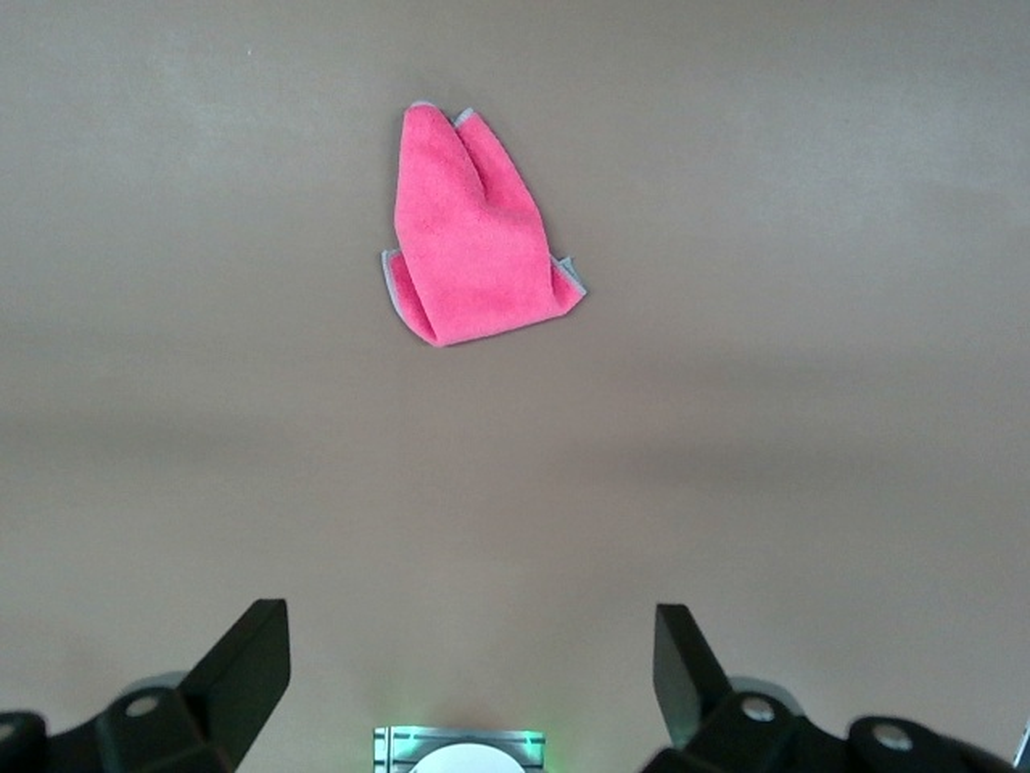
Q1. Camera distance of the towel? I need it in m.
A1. about 0.526m

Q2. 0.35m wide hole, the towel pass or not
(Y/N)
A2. Y

